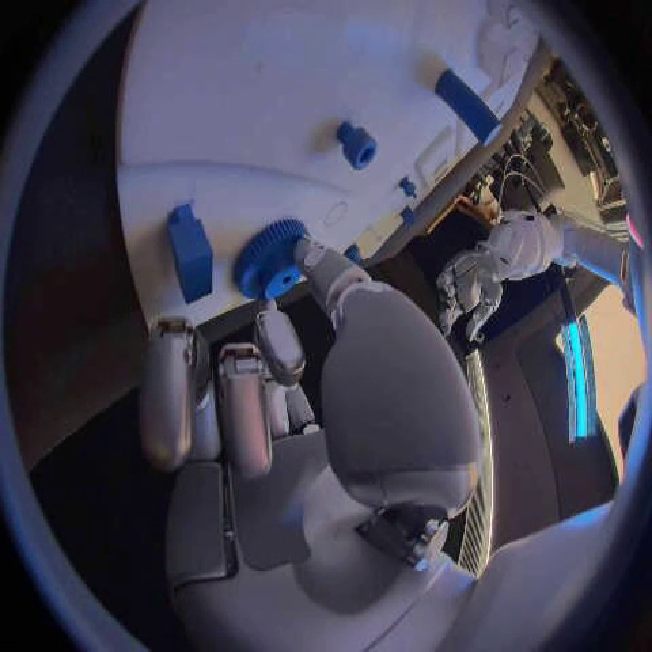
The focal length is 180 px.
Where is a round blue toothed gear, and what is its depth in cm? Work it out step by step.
Location: (265, 268)
Edge pixels: (242, 292), (304, 230)
Span in pixels = √((304 − 242)² + (292 − 230)²) = 88 px
Real span ≈ 5.3 cm
Depth = focal length × real span / span in pixels = 180 × 5.3 / 88 = 10.8 cm
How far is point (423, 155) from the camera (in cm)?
14.4
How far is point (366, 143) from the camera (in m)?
0.067
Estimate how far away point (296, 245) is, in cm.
11.3
